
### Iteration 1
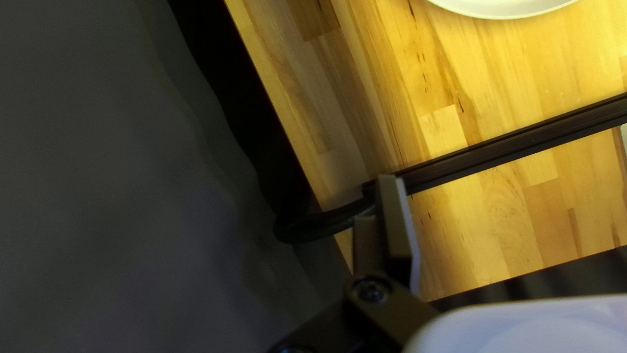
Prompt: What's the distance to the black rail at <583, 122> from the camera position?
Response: 0.439 m

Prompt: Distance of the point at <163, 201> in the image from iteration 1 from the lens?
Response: 0.466 m


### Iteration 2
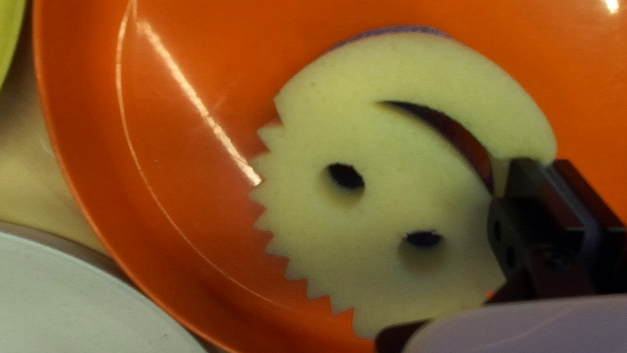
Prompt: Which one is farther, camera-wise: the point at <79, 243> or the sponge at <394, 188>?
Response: the point at <79, 243>

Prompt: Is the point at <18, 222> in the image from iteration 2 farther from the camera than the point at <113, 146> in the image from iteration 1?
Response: no

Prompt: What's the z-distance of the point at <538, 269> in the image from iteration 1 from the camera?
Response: 0.506 m

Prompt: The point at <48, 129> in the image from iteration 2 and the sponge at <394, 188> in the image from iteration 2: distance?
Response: 0.120 m

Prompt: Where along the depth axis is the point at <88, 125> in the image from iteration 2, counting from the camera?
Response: 0.189 m

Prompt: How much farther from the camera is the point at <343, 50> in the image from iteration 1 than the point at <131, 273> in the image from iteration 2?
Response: 0.247 m

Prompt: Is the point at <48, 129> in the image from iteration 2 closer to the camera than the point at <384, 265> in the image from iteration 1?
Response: no

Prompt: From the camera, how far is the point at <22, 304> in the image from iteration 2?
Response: 0.230 m

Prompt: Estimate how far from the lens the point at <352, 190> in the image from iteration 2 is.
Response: 0.178 m

